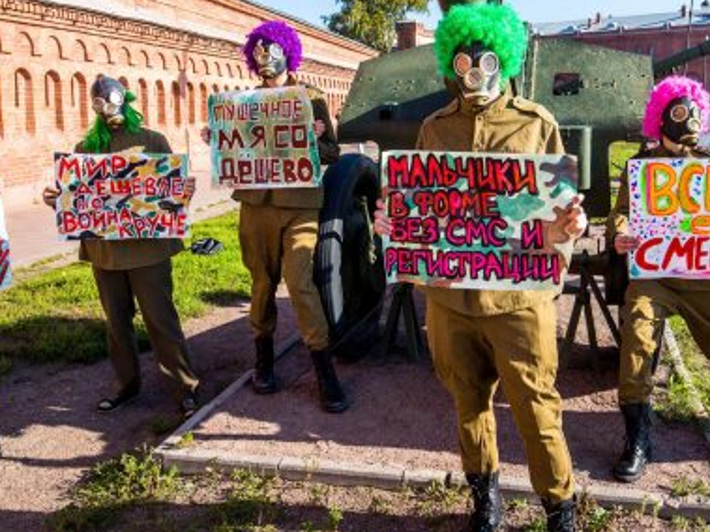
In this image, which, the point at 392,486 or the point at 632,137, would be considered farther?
the point at 632,137

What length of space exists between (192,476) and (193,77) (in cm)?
1820

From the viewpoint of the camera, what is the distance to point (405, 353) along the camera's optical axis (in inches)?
216

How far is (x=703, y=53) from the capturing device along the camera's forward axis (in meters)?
6.16

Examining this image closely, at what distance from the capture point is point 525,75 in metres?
5.35

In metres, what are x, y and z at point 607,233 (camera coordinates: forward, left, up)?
(3.62, -1.25, 0.16)

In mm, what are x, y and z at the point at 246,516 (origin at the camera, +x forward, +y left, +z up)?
(3512, 461, -1087)

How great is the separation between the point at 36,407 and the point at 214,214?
30.5ft

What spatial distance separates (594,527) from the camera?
3218mm

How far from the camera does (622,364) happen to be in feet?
11.8

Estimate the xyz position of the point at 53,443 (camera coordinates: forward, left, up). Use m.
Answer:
(4.50, 1.65, -0.96)

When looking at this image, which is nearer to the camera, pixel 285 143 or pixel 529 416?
pixel 529 416

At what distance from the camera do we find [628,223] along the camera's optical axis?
3.44m

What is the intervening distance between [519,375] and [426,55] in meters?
3.61

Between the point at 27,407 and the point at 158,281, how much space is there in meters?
1.25

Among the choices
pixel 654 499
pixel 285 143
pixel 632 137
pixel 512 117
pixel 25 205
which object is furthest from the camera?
pixel 25 205

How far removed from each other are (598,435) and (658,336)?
0.62m

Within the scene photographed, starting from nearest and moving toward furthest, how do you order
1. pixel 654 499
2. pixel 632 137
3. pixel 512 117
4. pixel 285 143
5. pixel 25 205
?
pixel 512 117
pixel 654 499
pixel 285 143
pixel 632 137
pixel 25 205

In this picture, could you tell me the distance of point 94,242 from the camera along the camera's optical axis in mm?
4511

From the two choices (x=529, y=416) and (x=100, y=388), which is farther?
(x=100, y=388)

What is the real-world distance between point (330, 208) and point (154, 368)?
193 centimetres

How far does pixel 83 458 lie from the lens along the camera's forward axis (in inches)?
169

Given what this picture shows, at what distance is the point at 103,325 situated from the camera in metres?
6.55
